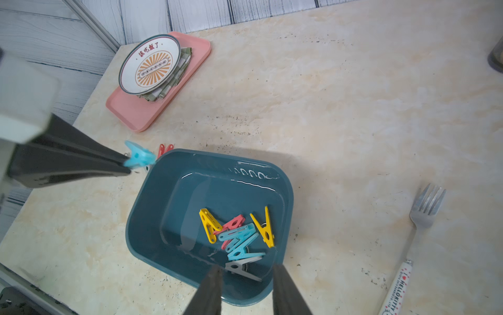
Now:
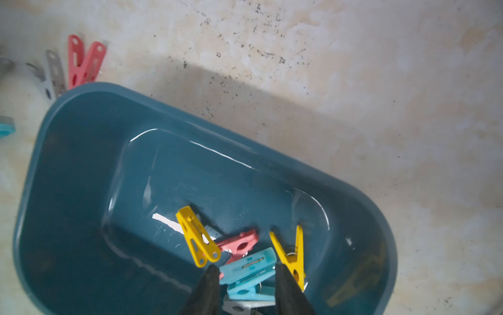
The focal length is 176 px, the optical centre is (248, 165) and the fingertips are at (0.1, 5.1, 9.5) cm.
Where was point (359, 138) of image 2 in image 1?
[291, 157]
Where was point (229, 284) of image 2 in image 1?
[228, 252]
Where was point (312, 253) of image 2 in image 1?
[277, 223]
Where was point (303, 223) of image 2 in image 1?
[269, 206]
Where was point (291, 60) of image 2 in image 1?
[253, 132]
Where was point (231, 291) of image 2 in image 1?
[229, 255]
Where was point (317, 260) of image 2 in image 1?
[279, 225]
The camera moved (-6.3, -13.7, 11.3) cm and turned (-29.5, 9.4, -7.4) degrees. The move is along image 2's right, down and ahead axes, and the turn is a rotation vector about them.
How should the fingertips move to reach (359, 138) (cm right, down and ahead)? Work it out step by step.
Match in image 1: (291, 157)
Lens distortion: small
Without the rotation = (291, 157) rotated by (29.5, -9.4, 7.4) degrees = (273, 62)
Disparity in x = 273 - 359 = -86 px
Pixels from centre = 273 - 248 = 25 px
Depth = (focal length * move right - pixels from centre * move ahead) / disparity = (176 * (-6.3) - 25 * 11.3) / (-86) = (-1108.8 - 282.5) / (-86) = -1391.3 / (-86) = 16.2 cm
Right of the camera ~ 10.3 cm
Down from the camera ~ -2.3 cm
Offset = (right, down, depth) - fingertips = (10.3, -2.3, 16.2) - (0.1, 5.1, 9.5) = (10.2, -7.4, 6.7) cm
If I closed now, would that point be between the fingertips? no
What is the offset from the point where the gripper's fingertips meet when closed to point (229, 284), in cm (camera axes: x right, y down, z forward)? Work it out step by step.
Match in image 1: (228, 252)
Lens distortion: small
Without the rotation = (228, 252) rotated by (29.5, -9.4, 7.4) degrees = (196, 152)
Disparity in y = 152 - 284 = -132 px
Pixels from centre = 152 - 165 = -13 px
Depth = (focal length * move down - pixels from centre * move ahead) / disparity = (176 * (-13.7) - (-13) * 11.3) / (-132) = (-2411.2 - (-146.9)) / (-132) = -2264.3 / (-132) = 17.2 cm
Right of the camera ~ -1.8 cm
Down from the camera ~ 10.9 cm
Offset = (right, down, depth) - fingertips = (-1.8, 10.9, 17.2) - (0.1, 5.1, 9.5) = (-1.9, 5.8, 7.7) cm
If I closed now, would that point be between the fingertips? no
